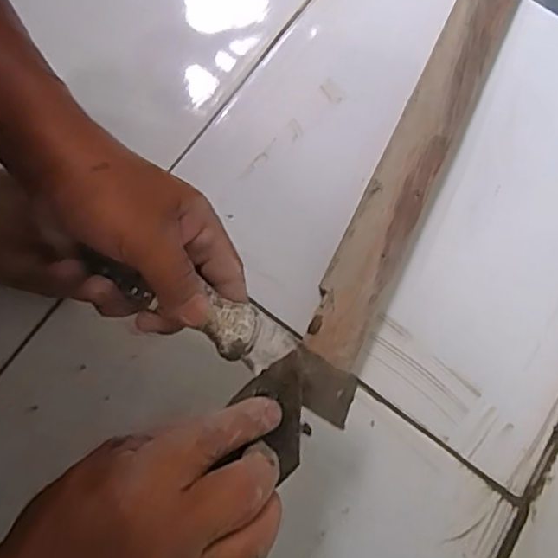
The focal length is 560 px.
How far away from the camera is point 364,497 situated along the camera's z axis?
19.19 inches

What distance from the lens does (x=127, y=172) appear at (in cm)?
31.2

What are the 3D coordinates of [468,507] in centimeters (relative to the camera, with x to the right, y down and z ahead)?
(14.9, 16.7, 48.3)

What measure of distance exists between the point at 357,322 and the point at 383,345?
41mm

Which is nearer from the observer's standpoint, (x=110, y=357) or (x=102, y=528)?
(x=102, y=528)

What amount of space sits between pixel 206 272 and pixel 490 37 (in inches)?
13.68

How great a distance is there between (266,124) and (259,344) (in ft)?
0.774

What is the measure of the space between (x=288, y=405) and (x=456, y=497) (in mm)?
209

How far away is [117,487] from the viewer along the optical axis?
300 millimetres

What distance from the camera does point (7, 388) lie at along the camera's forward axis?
1.660 feet

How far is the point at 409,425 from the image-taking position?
49.1cm

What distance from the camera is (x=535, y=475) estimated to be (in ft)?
1.580

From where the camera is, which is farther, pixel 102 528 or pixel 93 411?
pixel 93 411

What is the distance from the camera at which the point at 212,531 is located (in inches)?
11.84

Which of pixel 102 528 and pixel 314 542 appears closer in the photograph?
pixel 102 528

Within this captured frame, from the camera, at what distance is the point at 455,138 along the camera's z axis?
1.620 feet

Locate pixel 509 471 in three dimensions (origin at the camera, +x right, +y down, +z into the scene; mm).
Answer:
(184, 143, 484)

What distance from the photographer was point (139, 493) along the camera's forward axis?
0.298 metres

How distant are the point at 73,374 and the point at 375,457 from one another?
250 millimetres

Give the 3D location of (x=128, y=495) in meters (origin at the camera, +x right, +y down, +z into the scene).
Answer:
(-0.067, 0.092, 0.298)

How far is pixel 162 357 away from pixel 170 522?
22.3 cm
